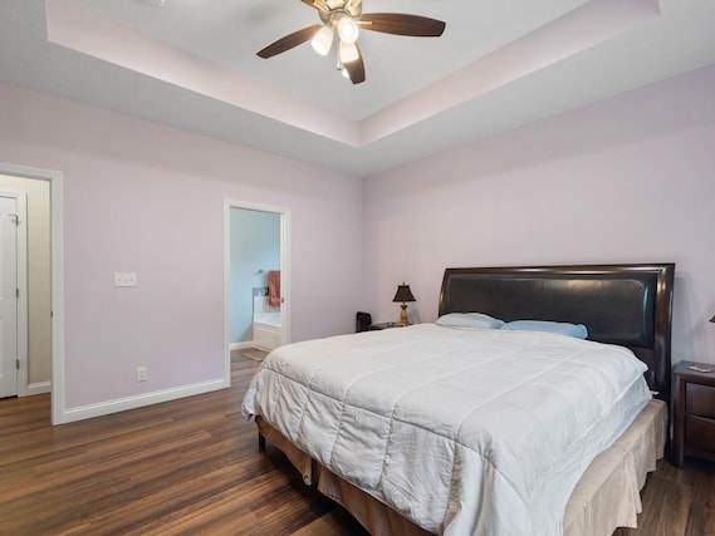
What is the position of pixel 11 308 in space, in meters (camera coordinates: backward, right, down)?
(-3.36, -3.48, 0.40)

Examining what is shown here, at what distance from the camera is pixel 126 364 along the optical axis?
3.03 m

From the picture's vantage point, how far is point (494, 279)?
11.1 ft

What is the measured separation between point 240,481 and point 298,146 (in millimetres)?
3149

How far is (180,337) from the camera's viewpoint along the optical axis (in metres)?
3.35

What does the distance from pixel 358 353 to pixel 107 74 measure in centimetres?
266

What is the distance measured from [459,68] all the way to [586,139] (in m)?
1.25

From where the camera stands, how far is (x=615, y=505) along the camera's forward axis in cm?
152

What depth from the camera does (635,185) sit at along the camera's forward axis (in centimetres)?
269

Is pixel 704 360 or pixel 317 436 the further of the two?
pixel 704 360

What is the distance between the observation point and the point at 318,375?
180 cm

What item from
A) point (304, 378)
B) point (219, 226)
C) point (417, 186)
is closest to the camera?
point (304, 378)

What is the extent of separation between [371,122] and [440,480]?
3.40 meters

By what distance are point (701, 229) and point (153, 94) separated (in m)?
4.19

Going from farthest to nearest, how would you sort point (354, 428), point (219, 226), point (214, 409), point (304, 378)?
point (219, 226), point (214, 409), point (304, 378), point (354, 428)

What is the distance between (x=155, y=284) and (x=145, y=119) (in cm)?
154

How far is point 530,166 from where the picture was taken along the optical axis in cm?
328

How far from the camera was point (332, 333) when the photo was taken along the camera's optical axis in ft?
15.2

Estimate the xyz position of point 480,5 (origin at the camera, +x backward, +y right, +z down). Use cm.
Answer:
(-219, 78, -168)

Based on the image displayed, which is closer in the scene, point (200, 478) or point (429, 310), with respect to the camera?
point (200, 478)

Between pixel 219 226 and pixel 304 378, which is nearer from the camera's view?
pixel 304 378

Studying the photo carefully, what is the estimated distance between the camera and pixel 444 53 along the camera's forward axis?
2.64 metres

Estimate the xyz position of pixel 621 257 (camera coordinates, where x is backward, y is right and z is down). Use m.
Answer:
(-2.75, 2.10, -0.08)
